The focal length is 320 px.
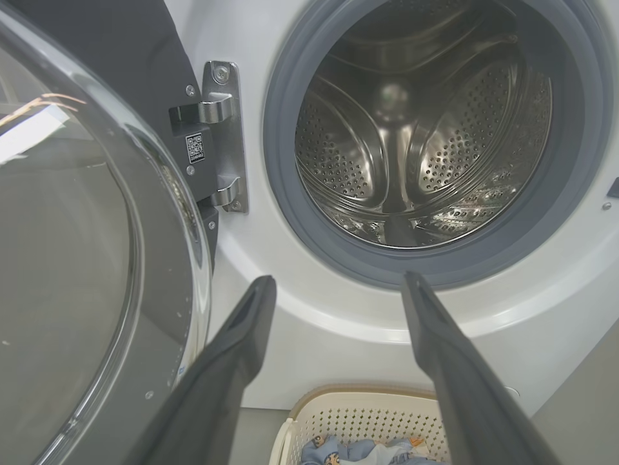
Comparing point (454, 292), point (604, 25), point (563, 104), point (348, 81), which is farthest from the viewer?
point (348, 81)

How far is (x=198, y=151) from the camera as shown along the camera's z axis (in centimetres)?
25.5

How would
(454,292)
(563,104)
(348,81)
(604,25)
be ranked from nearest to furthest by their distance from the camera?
(604,25) → (563,104) → (454,292) → (348,81)

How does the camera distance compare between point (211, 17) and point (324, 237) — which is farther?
point (324, 237)

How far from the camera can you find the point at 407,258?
1.334ft

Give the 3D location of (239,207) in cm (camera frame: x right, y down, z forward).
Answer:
(-7.0, -2.5, 33.4)

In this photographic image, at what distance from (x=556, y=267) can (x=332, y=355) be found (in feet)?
0.996

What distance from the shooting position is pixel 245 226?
0.350m

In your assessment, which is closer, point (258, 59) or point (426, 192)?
point (258, 59)

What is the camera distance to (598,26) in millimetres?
215

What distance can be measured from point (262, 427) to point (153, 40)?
548 millimetres

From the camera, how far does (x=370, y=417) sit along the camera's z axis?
1.585 feet

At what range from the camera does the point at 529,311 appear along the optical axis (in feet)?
1.235

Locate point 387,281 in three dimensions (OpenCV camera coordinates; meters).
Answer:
(0.094, 0.060, 0.386)

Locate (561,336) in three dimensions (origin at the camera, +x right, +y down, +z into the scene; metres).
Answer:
(0.334, 0.139, 0.394)

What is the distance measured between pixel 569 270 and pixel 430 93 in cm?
37.5

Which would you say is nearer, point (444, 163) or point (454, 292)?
point (454, 292)

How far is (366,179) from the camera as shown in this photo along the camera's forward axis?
66.3 cm

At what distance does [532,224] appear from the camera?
33.2 cm

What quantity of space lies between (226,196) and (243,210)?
0.127ft

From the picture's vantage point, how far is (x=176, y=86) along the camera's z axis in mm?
220

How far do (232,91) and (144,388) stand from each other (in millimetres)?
244

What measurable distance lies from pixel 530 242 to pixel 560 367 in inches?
9.55
